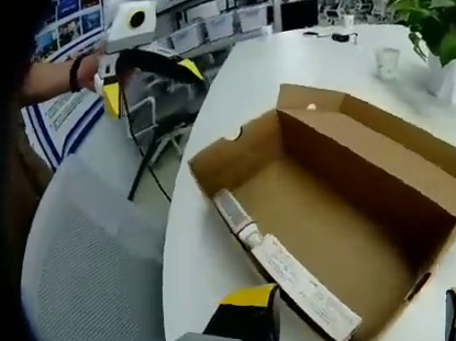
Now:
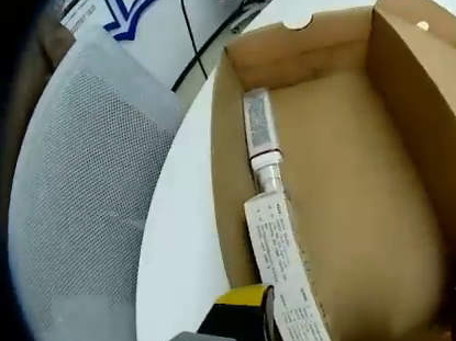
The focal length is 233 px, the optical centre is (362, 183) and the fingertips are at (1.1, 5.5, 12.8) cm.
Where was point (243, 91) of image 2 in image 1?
[209, 195]
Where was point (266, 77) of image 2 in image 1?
[223, 179]
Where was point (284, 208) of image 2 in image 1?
[278, 243]
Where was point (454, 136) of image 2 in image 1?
[369, 170]
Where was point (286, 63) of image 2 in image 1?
[234, 165]
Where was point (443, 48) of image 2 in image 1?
[332, 115]
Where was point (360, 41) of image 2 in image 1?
[277, 134]
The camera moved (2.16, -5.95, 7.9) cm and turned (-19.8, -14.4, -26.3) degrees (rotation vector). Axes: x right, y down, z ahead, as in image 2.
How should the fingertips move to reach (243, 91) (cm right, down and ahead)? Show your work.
In image 1: (209, 195)
Lens distortion: too large to triangulate
Depth by eye ≈ 21.1 cm
Right of the camera ≈ -12.7 cm
Down from the camera ≈ -9.8 cm
From the fingertips = (right, down, depth) - fingertips = (-12.7, -9.8, 21.1) - (1.1, 5.5, 12.8) = (-13.8, -15.3, 8.3) cm
Would closing now pinch that exact spot? no
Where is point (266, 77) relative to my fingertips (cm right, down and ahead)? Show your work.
In image 1: (223, 179)
Lens distortion: too large to triangulate
Depth by eye ≈ 21.6 cm
Right of the camera ≈ -10.3 cm
Down from the camera ≈ -11.4 cm
From the fingertips = (right, down, depth) - fingertips = (-10.3, -11.4, 21.6) - (1.1, 5.5, 12.8) = (-11.4, -16.9, 8.8) cm
Would closing now pinch that exact spot? no
